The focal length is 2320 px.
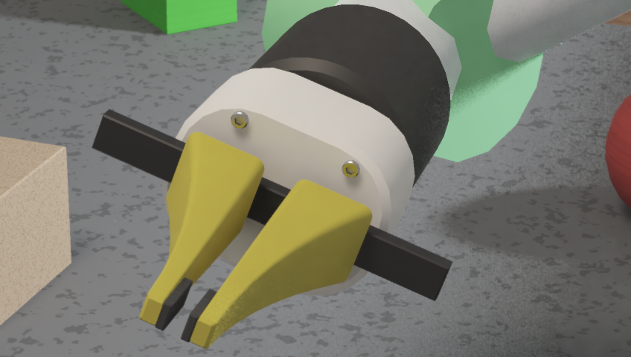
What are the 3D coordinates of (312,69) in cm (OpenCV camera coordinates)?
(-0.1, -3.2, 67.6)

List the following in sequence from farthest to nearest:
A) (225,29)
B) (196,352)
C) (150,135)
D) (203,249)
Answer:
1. (225,29)
2. (196,352)
3. (150,135)
4. (203,249)

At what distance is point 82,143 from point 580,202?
10.12 inches

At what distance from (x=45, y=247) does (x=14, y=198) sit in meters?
0.04

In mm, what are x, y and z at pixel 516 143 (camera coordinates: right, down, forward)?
(103, -18, 1187)

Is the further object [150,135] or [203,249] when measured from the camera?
[150,135]

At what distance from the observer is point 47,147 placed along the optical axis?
3.382 ft

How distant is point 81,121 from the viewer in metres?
1.21

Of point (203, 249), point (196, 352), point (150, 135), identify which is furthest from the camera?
point (196, 352)

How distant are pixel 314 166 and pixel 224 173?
0.03 meters

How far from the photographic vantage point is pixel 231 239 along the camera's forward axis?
638 mm

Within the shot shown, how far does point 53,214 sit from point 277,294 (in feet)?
1.42

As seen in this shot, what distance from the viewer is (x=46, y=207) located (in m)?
1.02

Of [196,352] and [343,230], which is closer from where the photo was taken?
[343,230]

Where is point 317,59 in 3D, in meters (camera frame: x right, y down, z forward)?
(0.001, -0.035, 0.678)

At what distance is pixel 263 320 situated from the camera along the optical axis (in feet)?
3.30

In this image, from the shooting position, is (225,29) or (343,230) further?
(225,29)

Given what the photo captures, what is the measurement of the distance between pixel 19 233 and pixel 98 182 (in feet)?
0.47

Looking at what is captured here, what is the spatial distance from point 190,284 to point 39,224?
0.45 metres

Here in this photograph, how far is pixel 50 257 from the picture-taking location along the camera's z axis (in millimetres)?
1035

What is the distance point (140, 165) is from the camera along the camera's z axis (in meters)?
0.65

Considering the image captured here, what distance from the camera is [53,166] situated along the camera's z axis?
102.3 centimetres

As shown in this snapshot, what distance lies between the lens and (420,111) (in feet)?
2.30
